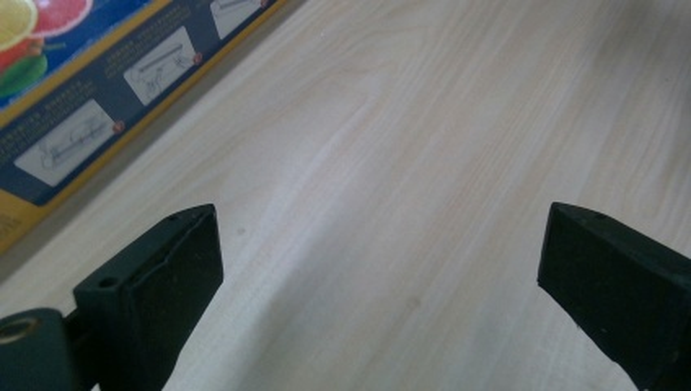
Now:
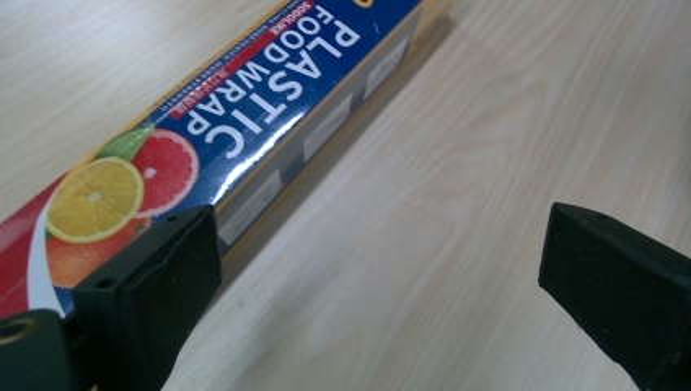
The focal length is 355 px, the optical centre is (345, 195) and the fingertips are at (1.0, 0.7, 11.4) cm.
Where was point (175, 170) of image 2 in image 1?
[69, 2]
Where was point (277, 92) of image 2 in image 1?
out of view
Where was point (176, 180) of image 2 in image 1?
[70, 10]
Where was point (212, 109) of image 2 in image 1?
out of view
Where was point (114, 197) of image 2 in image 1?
[8, 20]
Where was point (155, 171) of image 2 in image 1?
[49, 3]
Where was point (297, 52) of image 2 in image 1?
out of view
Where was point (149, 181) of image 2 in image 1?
[42, 10]
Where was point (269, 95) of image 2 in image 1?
out of view
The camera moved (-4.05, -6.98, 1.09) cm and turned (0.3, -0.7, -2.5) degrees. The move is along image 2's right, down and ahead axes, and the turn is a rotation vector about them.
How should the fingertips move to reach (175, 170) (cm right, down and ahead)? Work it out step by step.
Same point in image 1: (69, 2)
Lens distortion: small
With the camera's turn undone = (69, 2) rotated by (-0.3, 0.7, 2.5) degrees = (85, -5)
Shift in y = -5 - 170 = -175 px
Pixels from centre = -5 - 195 = -200 px
Depth = (focal length * move down - pixels from centre * move ahead) / shift = (355 * (-6.98) - (-200) * 1.09) / (-175) = (-2477.9 - (-218)) / (-175) = -2259.9 / (-175) = 12.9 cm
Right of the camera = (x - centre x) * depth / focal length = (175 - 345) * 12.9 / 355 = -6.2 cm
Down from the camera = (y - centre y) * depth / focal length = (170 - 195) * 12.9 / 355 = -0.9 cm
Offset = (right, down, depth) - fingertips = (-6.2, -0.9, 12.9) - (1.0, 0.7, 11.4) = (-7.2, -1.6, 1.5) cm
Between the fingers? no
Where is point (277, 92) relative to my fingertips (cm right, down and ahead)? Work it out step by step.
Same point in image 1: out of view, so can't triangulate
Depth by eye ~ 14.7 cm
Right of the camera = (x - centre x) * depth / focal length = (277 - 345) * 14.7 / 355 = -2.8 cm
Down from the camera = (y - centre y) * depth / focal length = (92 - 195) * 14.7 / 355 = -4.3 cm
Offset = (right, down, depth) - fingertips = (-2.8, -4.3, 14.7) - (1.0, 0.7, 11.4) = (-3.8, -5.0, 3.3) cm
Between the fingers? no
